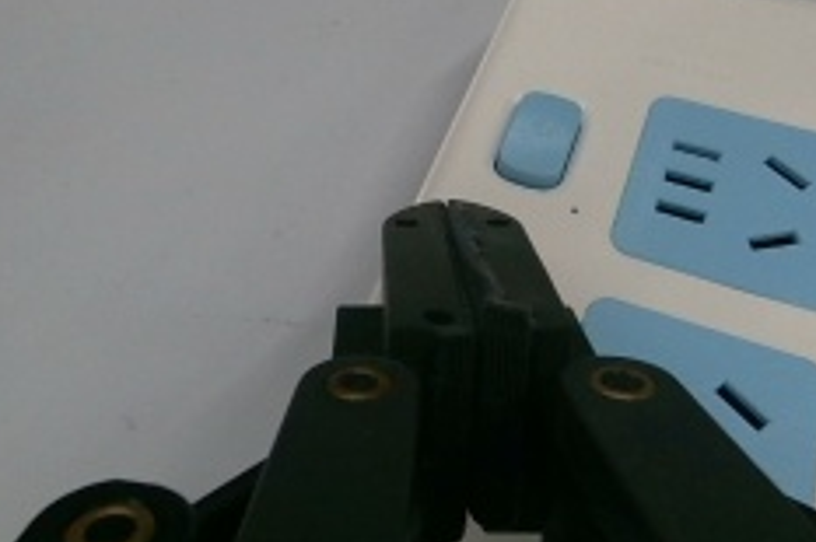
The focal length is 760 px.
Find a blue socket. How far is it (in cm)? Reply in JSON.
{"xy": [751, 201], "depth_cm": 12.2}
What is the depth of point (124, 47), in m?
0.190
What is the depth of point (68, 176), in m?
0.170
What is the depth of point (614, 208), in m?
0.123
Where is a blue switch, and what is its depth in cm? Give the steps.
Position in the image: (537, 138)
Edges: (504, 128), (574, 152)
Size in the image = √((574 - 504)² + (152 - 128)²) = 74 px
Real size ≈ 1.2 cm
Depth = focal length · real size / size in the image = 760 · 1.2 / 74 = 12.3 cm
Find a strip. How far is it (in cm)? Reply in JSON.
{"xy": [681, 36], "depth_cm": 14.1}
